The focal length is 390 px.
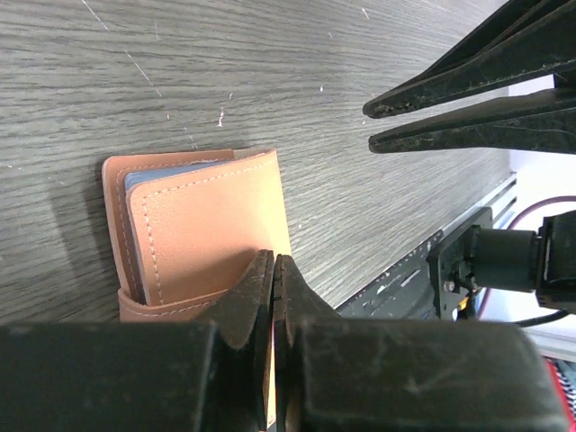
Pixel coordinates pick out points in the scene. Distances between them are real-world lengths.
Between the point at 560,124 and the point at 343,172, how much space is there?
0.132m

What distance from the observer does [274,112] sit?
7.40 inches

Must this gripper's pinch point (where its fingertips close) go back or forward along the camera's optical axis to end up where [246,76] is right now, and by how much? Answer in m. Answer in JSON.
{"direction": "forward", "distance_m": 0.023}

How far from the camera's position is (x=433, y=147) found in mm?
138

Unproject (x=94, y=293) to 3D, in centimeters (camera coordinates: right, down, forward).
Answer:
(-6.3, 2.5, 12.3)

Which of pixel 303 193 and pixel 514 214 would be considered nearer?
pixel 303 193

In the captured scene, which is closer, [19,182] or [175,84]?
[19,182]

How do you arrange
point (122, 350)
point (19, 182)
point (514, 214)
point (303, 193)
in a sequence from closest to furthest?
point (122, 350)
point (19, 182)
point (303, 193)
point (514, 214)

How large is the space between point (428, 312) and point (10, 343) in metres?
0.355

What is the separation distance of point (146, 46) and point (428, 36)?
281mm

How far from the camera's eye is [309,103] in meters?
0.209

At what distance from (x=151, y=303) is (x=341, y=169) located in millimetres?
153

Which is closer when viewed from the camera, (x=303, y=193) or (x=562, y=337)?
(x=303, y=193)

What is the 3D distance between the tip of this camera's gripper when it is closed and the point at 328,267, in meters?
0.085

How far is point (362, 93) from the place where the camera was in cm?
25.2

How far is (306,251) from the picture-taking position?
0.692 ft

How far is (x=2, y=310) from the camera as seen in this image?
104mm

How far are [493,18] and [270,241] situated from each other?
0.120 metres

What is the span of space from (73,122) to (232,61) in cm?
7.5

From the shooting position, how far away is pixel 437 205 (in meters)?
0.369

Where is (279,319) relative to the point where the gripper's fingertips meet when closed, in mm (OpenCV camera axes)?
(5, 4, -65)

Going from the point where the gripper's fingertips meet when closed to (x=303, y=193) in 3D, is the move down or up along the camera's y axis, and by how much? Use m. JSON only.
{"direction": "up", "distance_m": 0.031}

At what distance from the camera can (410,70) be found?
309 mm

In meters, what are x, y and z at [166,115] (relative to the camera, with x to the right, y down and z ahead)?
(-0.045, -0.037, 0.142)

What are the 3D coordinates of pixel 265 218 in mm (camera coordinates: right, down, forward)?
(-9, 1, 145)

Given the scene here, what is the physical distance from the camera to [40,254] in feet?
0.363

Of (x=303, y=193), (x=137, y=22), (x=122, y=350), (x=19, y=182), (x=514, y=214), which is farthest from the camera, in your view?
(x=514, y=214)
